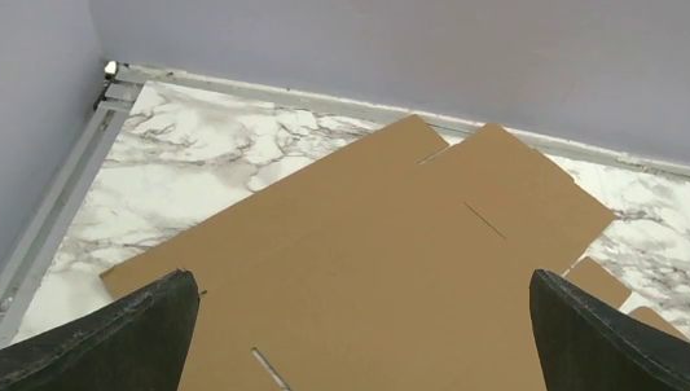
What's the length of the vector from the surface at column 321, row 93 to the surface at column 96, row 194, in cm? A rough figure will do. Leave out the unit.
27

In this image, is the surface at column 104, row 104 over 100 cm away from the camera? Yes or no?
no

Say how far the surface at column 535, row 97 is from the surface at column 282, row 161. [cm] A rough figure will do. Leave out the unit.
30

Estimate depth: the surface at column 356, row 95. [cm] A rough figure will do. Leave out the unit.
65

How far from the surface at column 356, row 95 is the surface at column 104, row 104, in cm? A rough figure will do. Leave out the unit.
27

